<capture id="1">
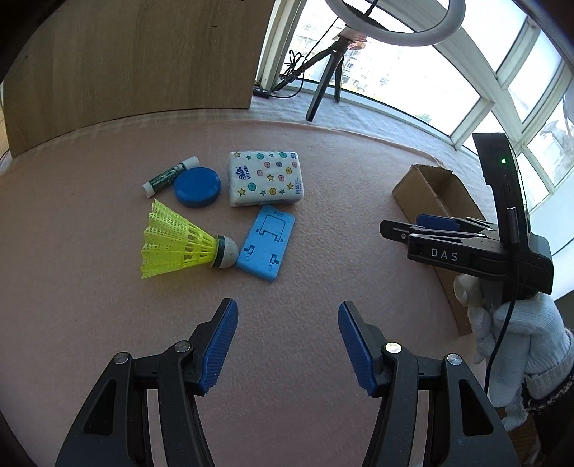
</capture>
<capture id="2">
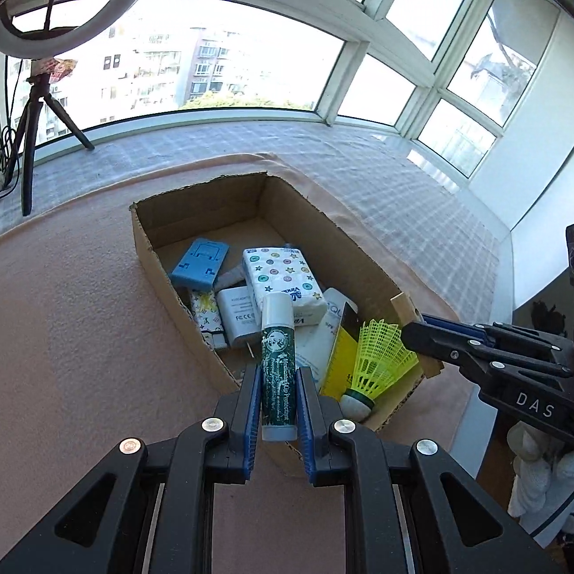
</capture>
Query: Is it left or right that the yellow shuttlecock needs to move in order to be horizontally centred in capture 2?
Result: left
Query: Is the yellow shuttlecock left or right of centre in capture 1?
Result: left
